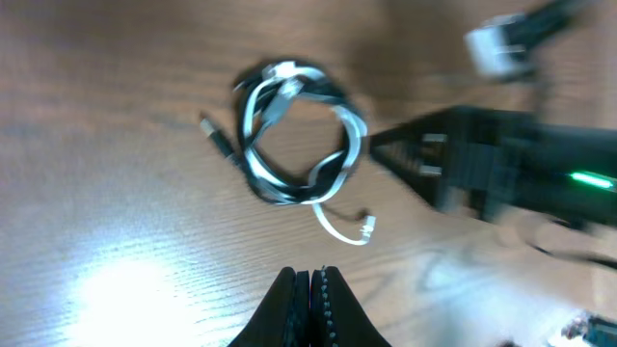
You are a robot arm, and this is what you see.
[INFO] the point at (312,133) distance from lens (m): 0.30
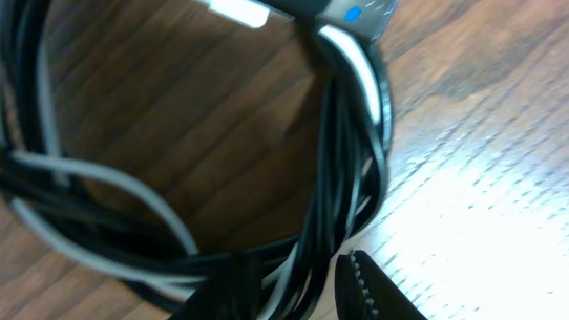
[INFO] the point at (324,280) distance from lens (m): 0.10
